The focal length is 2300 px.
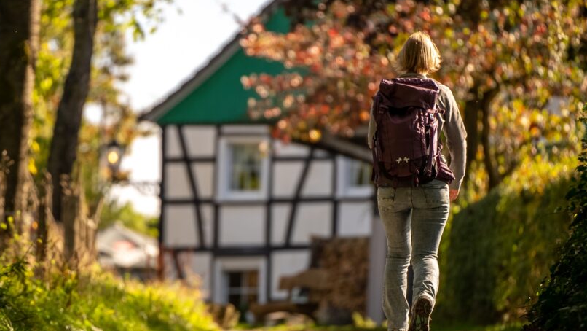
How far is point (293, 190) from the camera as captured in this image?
184 feet

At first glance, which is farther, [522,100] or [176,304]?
[522,100]

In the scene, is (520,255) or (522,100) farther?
(522,100)

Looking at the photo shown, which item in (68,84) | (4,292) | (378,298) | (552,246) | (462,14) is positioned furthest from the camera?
(378,298)

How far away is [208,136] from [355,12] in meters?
26.2

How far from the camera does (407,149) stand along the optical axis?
41.4ft

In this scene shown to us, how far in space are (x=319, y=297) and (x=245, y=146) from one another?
947 centimetres

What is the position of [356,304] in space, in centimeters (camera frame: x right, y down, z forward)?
(128, 283, 4690)

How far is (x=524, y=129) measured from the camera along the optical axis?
1314 inches

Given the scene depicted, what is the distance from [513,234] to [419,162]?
38.0 feet

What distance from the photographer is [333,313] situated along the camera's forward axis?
155 ft

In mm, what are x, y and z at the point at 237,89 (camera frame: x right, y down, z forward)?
(-1359, -1833, 55363)

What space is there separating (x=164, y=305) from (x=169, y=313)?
12.5 inches

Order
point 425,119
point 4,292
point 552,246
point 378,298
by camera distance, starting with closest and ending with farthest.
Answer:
point 425,119, point 4,292, point 552,246, point 378,298

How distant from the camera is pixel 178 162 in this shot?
184 feet

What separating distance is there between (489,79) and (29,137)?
44.9ft

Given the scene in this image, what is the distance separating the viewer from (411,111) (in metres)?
12.7

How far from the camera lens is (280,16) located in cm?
5418

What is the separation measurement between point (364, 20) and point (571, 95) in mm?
3475

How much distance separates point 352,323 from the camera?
147ft

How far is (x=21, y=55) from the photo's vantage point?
63.5 feet

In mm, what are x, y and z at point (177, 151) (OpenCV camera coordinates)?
(-2845, -348, 56293)

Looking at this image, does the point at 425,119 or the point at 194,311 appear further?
the point at 194,311
